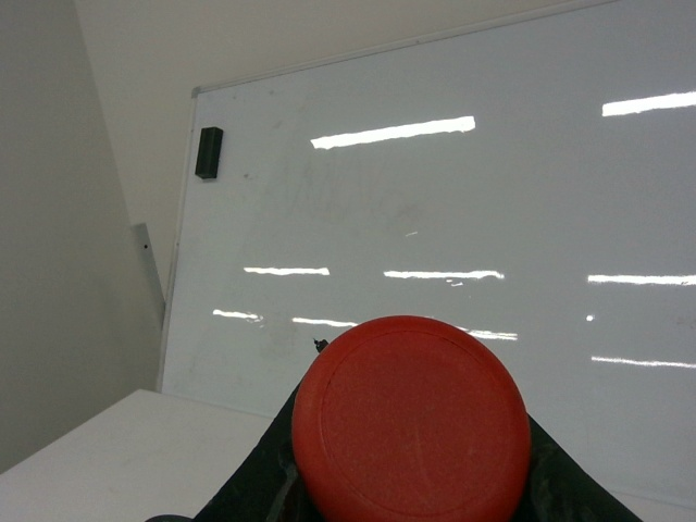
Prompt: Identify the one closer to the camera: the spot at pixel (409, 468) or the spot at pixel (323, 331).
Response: the spot at pixel (409, 468)

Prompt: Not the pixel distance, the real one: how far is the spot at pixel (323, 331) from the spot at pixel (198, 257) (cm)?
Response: 40.0 centimetres

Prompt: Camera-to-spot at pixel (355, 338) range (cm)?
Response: 7.7 centimetres

